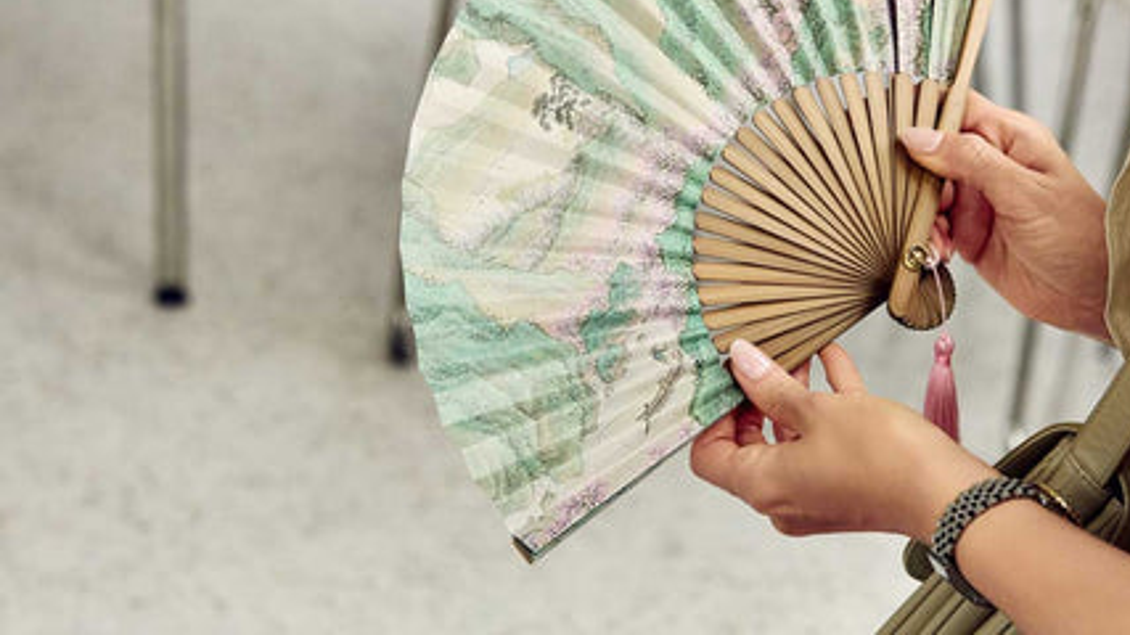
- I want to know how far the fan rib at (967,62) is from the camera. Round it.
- I'd say 1.3 metres.
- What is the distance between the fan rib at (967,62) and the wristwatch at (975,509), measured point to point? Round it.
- It's about 0.2 metres.
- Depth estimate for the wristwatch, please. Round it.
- I'd say 1.1 metres.
